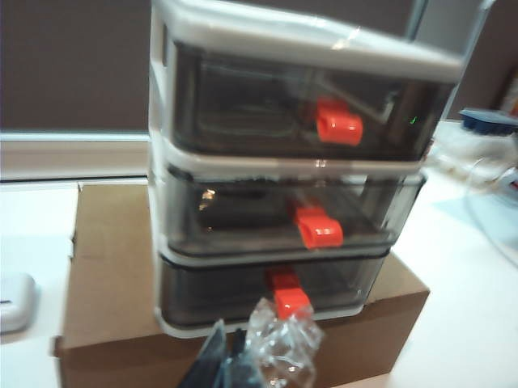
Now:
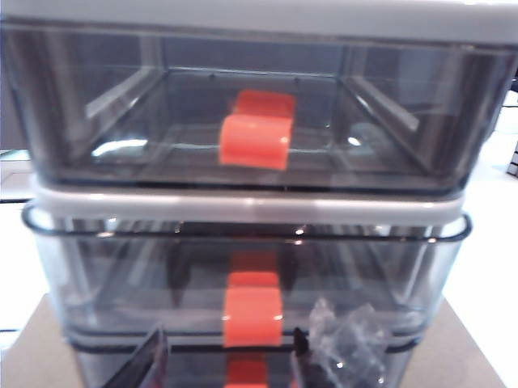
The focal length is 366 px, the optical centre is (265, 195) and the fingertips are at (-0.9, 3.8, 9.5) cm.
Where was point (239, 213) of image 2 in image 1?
[310, 171]
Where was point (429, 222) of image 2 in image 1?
[402, 175]
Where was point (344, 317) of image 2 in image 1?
[350, 239]
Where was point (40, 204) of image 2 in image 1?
[181, 163]
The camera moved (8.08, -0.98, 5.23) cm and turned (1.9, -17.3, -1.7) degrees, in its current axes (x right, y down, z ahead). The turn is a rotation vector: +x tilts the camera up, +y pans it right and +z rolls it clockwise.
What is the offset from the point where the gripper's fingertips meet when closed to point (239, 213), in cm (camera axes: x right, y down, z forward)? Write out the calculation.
In image 1: (310, 171)
Lens distortion: small
With the camera's turn undone = (310, 171) rotated by (-1.9, 17.3, 1.7) degrees = (431, 185)
Shift in x = 431 − 239 = 192 px
Pixels from centre = 431 − 265 = 166 px
Depth = (focal length × move right − pixels from centre × move ahead) / shift = (366 × 8.08 − 166 × 5.23) / 192 = (2957.28 − 868.18) / 192 = 2089.1 / 192 = 10.9 cm
Right of the camera = (x − centre x) × depth / focal length = (239 − 265) × 10.9 / 366 = -0.8 cm
Down from the camera = (y − centre y) × depth / focal length = (213 − 195) × 10.9 / 366 = 0.5 cm
Offset = (right, down, depth) − fingertips = (-0.8, 0.5, 10.9) − (-0.9, 3.8, 9.5) = (0.1, -3.3, 1.4) cm
Would closing now pinch that exact spot? no
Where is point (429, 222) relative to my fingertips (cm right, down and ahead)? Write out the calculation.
In image 1: (402, 175)
Lens distortion: small
With the camera's turn undone = (402, 175) rotated by (-1.9, 17.3, 1.7) degrees = (549, 191)
Shift in x = 549 − 429 = 120 px
Pixels from centre = 549 − 265 = 284 px
Depth = (focal length × move right − pixels from centre × move ahead) / shift = (366 × 8.08 − 284 × 5.23) / 120 = (2957.28 − 1485.32) / 120 = 1471.96 / 120 = 12.3 cm
Right of the camera = (x − centre x) × depth / focal length = (429 − 265) × 12.3 / 366 = 5.5 cm
Down from the camera = (y − centre y) × depth / focal length = (222 − 195) × 12.3 / 366 = 0.9 cm
Offset = (right, down, depth) − fingertips = (5.5, 0.9, 12.3) − (-0.9, 3.8, 9.5) = (6.4, -2.9, 2.8) cm
Would closing now pinch that exact spot? no
